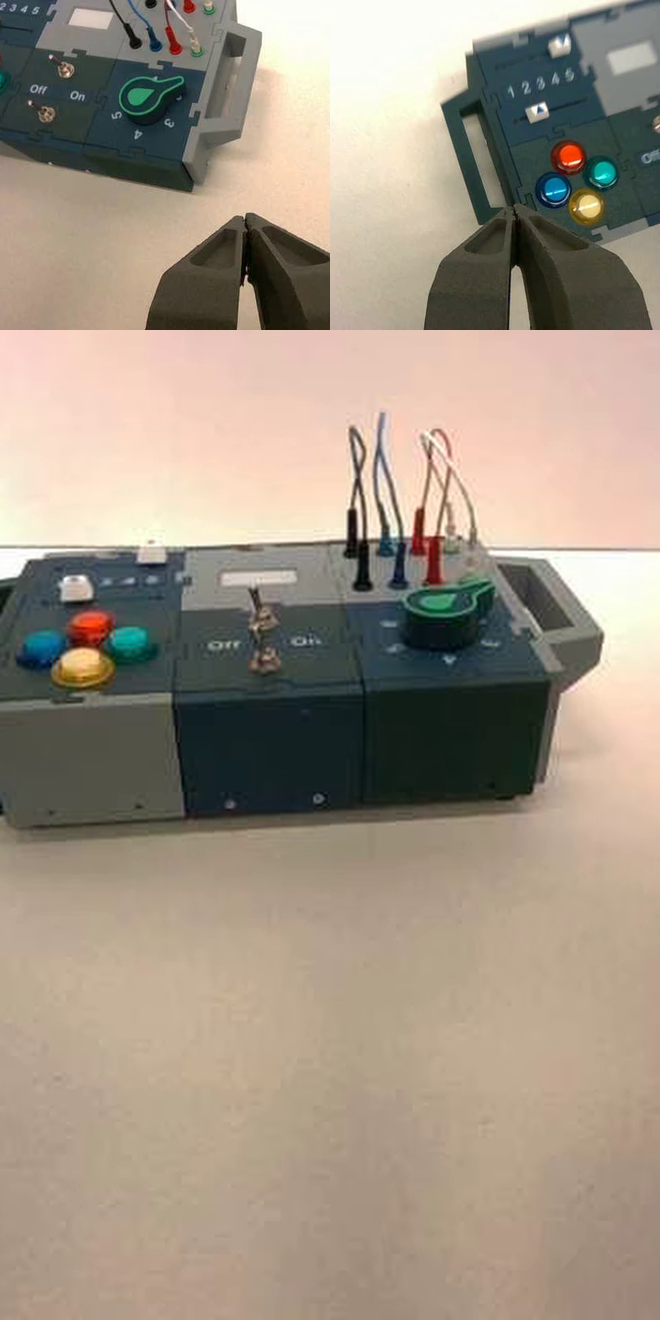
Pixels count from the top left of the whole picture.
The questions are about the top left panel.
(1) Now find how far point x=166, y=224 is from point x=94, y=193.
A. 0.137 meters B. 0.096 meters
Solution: B. 0.096 meters
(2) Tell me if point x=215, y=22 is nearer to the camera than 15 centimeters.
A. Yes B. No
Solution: B. No
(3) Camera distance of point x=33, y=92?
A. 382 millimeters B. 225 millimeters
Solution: A. 382 millimeters
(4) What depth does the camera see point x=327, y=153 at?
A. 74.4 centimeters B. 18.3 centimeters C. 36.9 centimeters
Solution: C. 36.9 centimeters
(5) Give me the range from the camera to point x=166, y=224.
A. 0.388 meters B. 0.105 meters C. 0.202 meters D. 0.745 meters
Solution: A. 0.388 meters
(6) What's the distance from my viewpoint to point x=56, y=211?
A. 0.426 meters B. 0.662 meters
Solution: A. 0.426 meters
